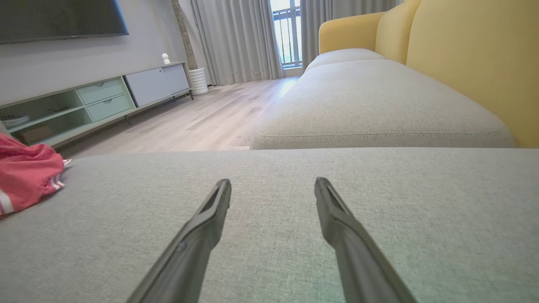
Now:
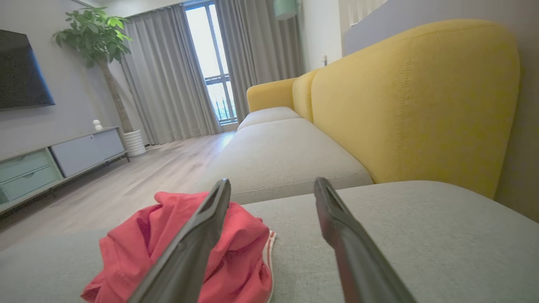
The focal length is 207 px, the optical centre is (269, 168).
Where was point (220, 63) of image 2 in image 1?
out of view
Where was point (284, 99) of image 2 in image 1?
[364, 39]
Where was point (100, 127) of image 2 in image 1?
[168, 61]
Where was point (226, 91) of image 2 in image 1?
[294, 28]
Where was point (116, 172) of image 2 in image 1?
[180, 108]
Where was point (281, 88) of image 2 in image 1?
[363, 25]
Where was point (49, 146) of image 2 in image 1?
[123, 75]
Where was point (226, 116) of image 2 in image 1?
[290, 59]
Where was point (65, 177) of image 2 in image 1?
[137, 107]
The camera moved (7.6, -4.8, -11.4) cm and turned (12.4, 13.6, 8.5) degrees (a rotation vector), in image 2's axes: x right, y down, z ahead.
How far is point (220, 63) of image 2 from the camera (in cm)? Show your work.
In image 1: out of view, so can't triangulate
Depth ≈ 347.4 cm
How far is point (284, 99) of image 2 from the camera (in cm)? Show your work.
In image 1: (364, 39)
Lens distortion: small
With the camera's turn undone = (364, 39) rotated by (-12.4, -13.6, -8.5) degrees = (290, 93)
Parallax in x = 290 - 284 = 6 px, too small to triangulate
Depth ≈ 263.9 cm
